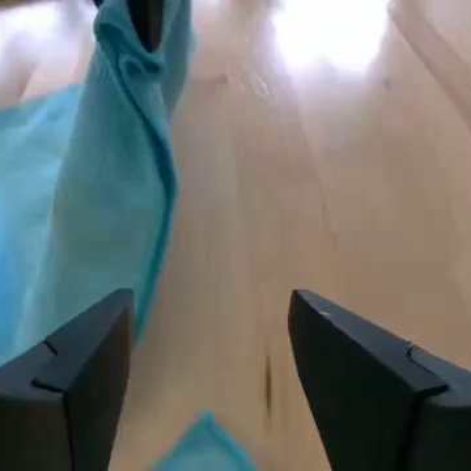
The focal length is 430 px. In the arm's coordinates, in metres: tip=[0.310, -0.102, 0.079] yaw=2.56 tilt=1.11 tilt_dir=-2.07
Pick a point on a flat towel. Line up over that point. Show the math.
Flat towel: pixel (206, 440)
Going straight down, the gripper lands at: (237, 431)
Error right in the image: about -0.014 m
Error up in the image: about -0.003 m
Image right, in the arm's axes = (cos(yaw), sin(yaw)) = (cos(2.56), sin(2.56)) = (-0.836, 0.549)
Image up, in the arm's axes = (-sin(yaw), cos(yaw)) = (-0.549, -0.836)
Move = error right * image right + error up * image up = -0.014 * (-0.836, 0.549) + (-0.003) * (-0.549, -0.836) = (0.013, -0.005) m
Target = tip + move = (0.310, -0.102) + (0.013, -0.005) = (0.323, -0.107) m
Length of the move = sqrt(0.013^2 + (-0.005)^2) = 0.014 m
Lined up to begin with (within 0.02 m)? 0.014 < 0.02, so yes
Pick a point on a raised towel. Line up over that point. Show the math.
Raised towel: pixel (127, 157)
Going straight down, the gripper lands at: (237, 431)
Error right in the image: about -0.031 m
Error up in the image: about 0.076 m
Image right, in the arm's axes = (cos(yaw), sin(yaw)) = (cos(2.56), sin(2.56)) = (-0.836, 0.549)
Image up, in the arm's axes = (-sin(yaw), cos(yaw)) = (-0.549, -0.836)
Move = error right * image right + error up * image up = -0.031 * (-0.836, 0.549) + 0.076 * (-0.549, -0.836) = (-0.016, -0.081) m
Target = tip + move = (0.310, -0.102) + (-0.016, -0.081) = (0.294, -0.183) m
Length of the move = sqrt((-0.016)^2 + (-0.081)^2) = 0.083 m
Lined up to begin with (within 0.02 m)? 0.083 >= 0.02, so no
